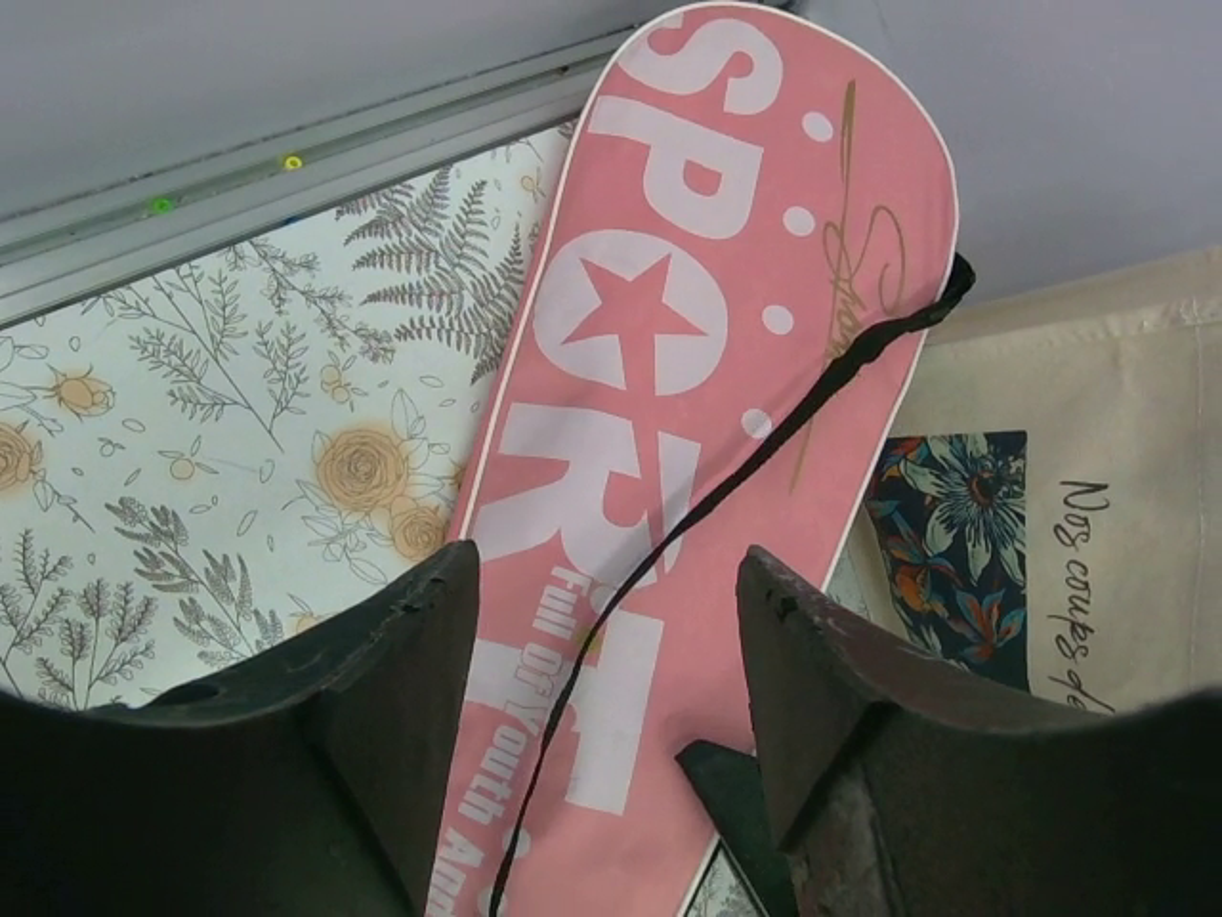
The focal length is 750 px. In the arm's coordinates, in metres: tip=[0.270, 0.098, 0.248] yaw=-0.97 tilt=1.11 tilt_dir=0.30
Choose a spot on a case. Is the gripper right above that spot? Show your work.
Case: pixel (707, 383)
Spot straight below the gripper: (346, 572)
Error right in the picture ≈ 0.153 m
Error up in the picture ≈ 0.096 m
Picture right, in the arm's axes = (cos(yaw), sin(yaw)) = (cos(-0.97), sin(-0.97)) = (0.565, -0.825)
Picture up, in the arm's axes = (-sin(yaw), cos(yaw)) = (0.825, 0.565)
Move = error right × picture right + error up × picture up = 0.153 × (0.565, -0.825) + 0.096 × (0.825, 0.565) = (0.166, -0.072) m
Target = tip + move = (0.270, 0.098) + (0.166, -0.072) = (0.436, 0.026) m
Length of the move = √(0.166² + (-0.072)²) = 0.181 m
Lined up (within 0.02 m)? 0.181 ≥ 0.02, so no
